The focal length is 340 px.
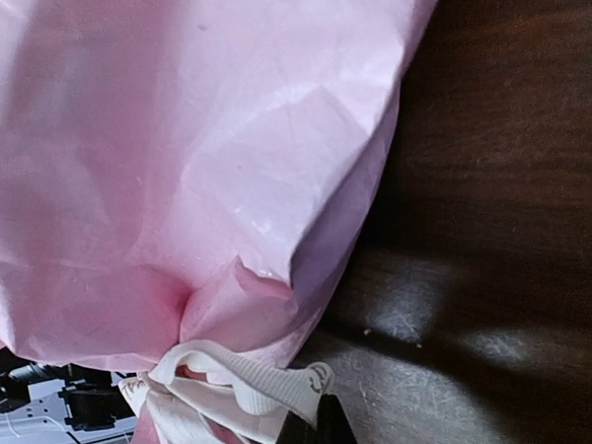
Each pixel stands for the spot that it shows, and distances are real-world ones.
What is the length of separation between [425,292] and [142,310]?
3.81 inches

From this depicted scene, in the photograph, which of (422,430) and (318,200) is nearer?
(318,200)

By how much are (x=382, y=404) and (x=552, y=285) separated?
0.075m

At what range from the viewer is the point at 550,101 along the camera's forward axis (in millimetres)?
62

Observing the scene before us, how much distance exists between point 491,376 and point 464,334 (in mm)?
15

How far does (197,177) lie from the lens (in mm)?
88

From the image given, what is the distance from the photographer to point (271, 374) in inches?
3.44

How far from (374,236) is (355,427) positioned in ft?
0.264

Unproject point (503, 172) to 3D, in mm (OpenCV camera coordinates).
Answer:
(52, -12, 75)

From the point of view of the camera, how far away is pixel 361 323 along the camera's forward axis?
4.62 inches

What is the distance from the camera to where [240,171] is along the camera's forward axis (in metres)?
0.080

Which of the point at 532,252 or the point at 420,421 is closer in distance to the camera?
the point at 532,252

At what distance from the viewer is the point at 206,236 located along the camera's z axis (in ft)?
0.341

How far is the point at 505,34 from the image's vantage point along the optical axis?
6.8 cm

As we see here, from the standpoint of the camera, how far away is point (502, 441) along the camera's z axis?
74 millimetres

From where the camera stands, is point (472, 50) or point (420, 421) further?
point (420, 421)

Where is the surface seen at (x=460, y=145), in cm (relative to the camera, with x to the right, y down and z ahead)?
(4.4, -2.1, 8.3)
